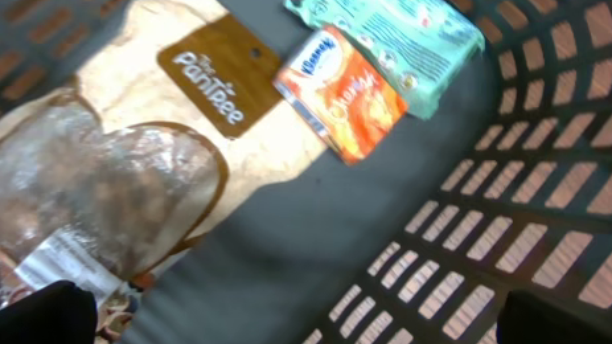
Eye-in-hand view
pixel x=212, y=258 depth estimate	0.281 metres
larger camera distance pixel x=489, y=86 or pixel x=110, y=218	pixel x=489, y=86
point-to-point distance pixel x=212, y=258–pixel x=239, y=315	0.042 metres
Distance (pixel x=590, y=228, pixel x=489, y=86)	0.155 metres
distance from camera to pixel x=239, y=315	0.283 metres
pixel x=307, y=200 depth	0.291 metres
